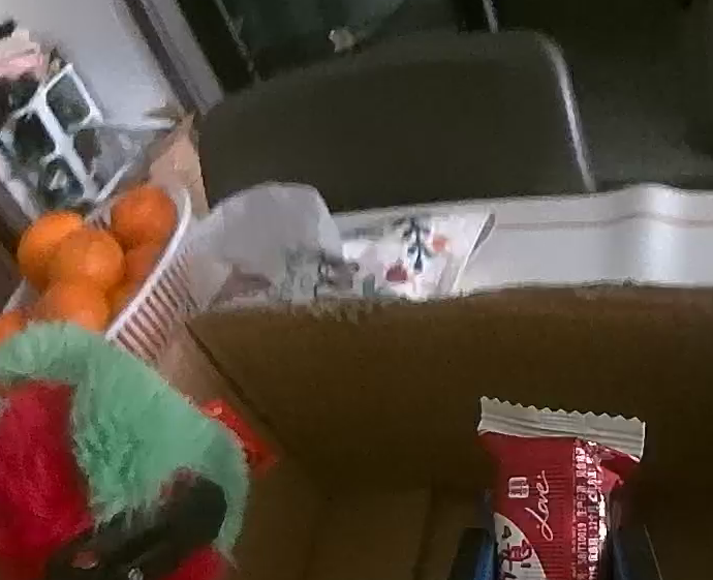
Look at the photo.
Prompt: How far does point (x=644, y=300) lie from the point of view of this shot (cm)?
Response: 17.8

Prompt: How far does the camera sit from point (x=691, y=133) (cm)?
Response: 146.6

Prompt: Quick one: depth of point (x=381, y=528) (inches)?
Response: 12.6

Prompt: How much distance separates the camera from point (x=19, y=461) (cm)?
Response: 13.7

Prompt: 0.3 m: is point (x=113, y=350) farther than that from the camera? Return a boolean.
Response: false

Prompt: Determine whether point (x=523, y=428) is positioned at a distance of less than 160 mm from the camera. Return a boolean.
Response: true

